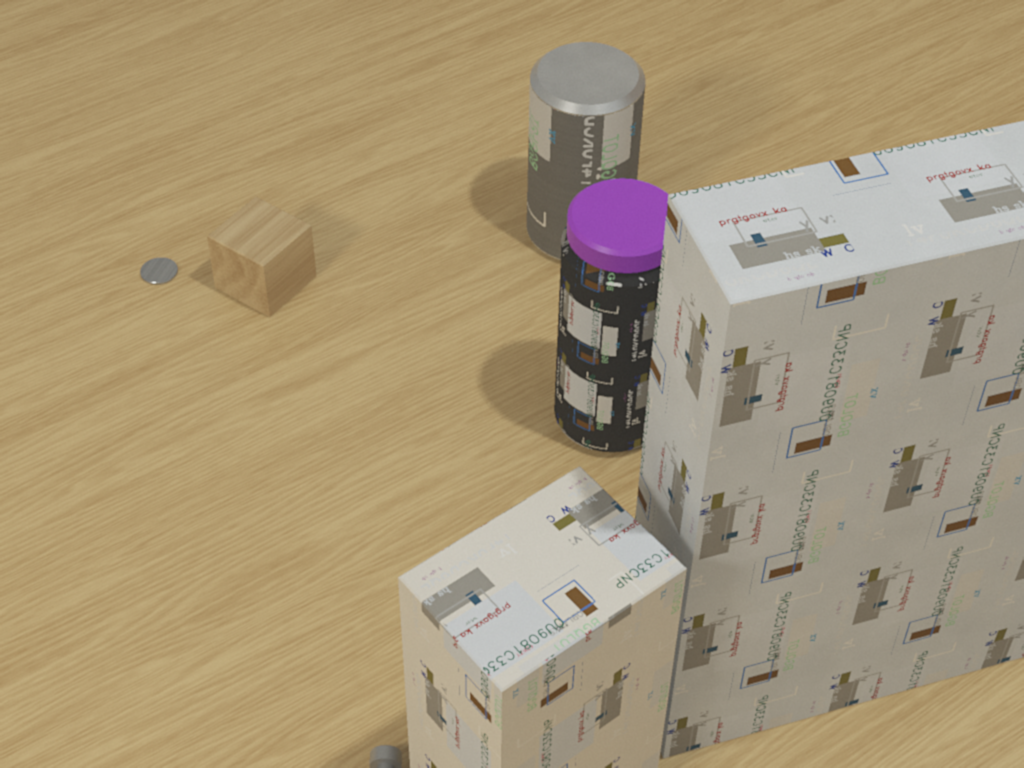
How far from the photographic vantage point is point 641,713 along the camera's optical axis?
746mm

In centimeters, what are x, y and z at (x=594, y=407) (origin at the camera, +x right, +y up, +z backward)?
(4.4, -1.3, -91.9)

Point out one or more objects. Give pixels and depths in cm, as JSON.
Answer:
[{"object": "coin", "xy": [159, 271], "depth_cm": 104.1}]

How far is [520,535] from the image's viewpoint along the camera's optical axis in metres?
0.693

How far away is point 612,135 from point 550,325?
0.389ft

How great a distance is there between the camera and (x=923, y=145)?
25.73 inches

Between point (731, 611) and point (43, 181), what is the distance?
1.888ft

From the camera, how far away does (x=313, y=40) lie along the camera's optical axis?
1201 millimetres

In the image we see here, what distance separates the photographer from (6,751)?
822mm

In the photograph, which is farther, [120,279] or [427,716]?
[120,279]

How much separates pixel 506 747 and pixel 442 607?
0.062m

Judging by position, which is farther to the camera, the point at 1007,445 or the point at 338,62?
the point at 338,62

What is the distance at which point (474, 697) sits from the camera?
0.673 meters

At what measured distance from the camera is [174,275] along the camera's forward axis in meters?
1.039

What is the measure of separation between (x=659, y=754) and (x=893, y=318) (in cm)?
26.1

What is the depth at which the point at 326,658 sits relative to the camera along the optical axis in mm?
859

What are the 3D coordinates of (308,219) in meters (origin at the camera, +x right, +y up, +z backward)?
(-0.127, 0.103, -1.077)

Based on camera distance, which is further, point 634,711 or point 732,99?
point 732,99
